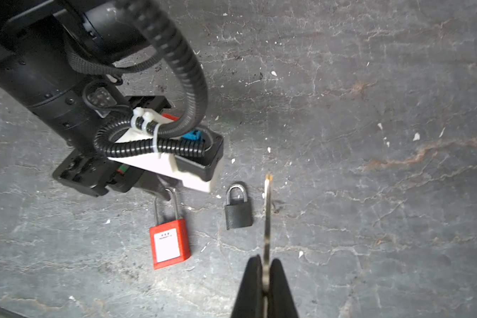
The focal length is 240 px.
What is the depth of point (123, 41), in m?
0.170
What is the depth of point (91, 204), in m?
0.322
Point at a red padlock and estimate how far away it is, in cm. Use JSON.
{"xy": [169, 244], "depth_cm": 28.5}
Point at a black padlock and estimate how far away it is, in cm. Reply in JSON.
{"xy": [238, 211], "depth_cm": 29.6}
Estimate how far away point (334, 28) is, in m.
0.357
